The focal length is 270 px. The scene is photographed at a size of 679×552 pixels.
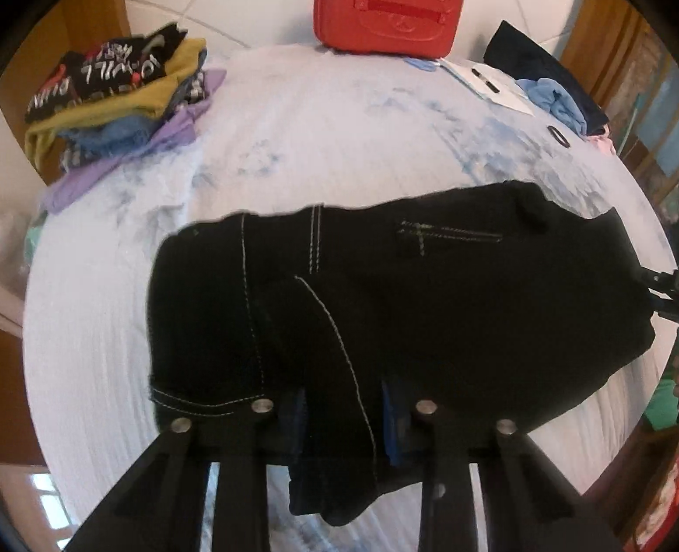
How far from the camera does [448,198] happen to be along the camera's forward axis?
0.16m

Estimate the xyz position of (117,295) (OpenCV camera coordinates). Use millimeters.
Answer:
(-186, 14, 169)

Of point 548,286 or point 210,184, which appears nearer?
point 548,286

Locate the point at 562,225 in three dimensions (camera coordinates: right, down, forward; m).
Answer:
(0.172, -0.042, 0.153)

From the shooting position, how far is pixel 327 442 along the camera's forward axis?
9.3 cm

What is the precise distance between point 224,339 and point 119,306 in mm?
135

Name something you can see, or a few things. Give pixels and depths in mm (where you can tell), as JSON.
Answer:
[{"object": "red case", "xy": [388, 17]}, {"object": "pen", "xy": [491, 85], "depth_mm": 407}, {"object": "black ring", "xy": [557, 135]}]

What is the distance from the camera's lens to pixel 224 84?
1.086 ft

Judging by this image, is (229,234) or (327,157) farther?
(327,157)

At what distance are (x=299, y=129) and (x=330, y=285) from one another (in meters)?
0.22

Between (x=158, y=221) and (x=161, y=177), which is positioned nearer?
(x=158, y=221)

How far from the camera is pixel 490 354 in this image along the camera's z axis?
0.395 feet

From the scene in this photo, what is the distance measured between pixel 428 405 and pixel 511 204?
15.8 cm

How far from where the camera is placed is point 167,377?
112 millimetres

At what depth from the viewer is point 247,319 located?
0.12 metres

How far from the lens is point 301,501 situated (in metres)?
0.09

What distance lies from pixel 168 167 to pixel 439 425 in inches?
12.51

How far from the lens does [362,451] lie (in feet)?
0.30
